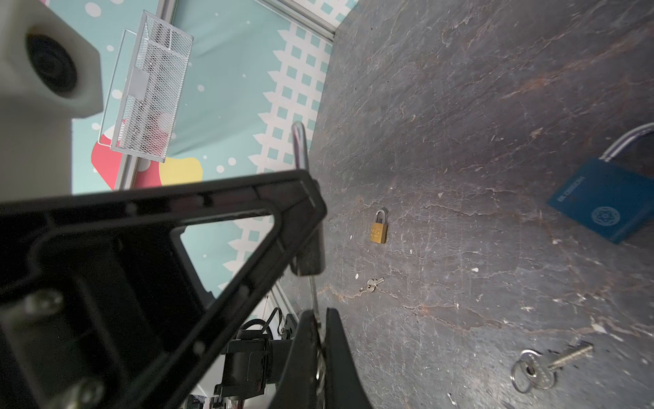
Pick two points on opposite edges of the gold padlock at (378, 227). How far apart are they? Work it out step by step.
Physical size ≈ 4.6 cm
Edge pixels: (377, 242), (381, 209)
Apparent size = √((381 − 377)² + (242 − 209)²) = 33 px
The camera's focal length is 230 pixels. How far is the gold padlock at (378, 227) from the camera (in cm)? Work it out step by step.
Depth = focal length × physical size / apparent size = 230 × 4.6 / 33 = 32.1 cm
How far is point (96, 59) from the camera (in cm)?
9.8
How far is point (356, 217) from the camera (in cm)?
37.3
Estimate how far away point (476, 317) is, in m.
0.189
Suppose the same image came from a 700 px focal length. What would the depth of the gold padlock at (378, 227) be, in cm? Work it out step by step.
Depth = focal length × physical size / apparent size = 700 × 4.6 / 33 = 97.6 cm
